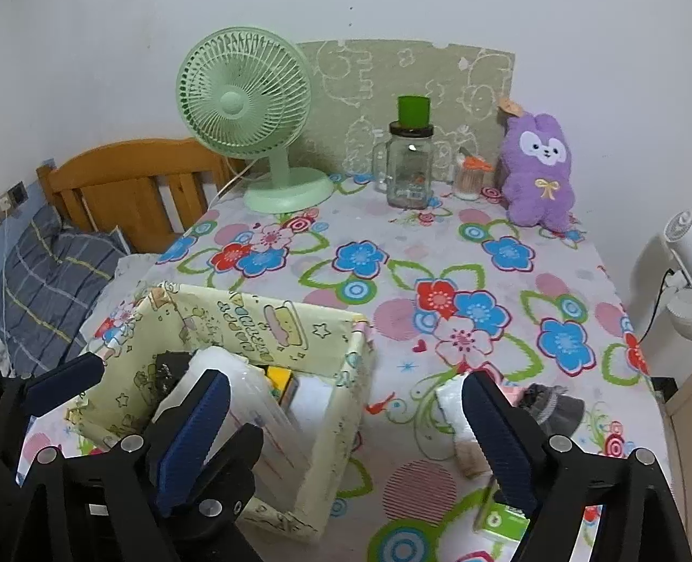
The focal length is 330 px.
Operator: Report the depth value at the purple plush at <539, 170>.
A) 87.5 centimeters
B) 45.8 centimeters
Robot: B)
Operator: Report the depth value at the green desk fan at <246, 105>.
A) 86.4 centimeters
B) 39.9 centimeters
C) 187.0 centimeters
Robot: B)
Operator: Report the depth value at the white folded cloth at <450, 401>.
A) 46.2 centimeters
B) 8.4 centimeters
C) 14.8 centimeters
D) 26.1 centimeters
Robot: D)
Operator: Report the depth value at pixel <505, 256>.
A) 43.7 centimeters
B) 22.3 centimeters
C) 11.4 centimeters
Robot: A)
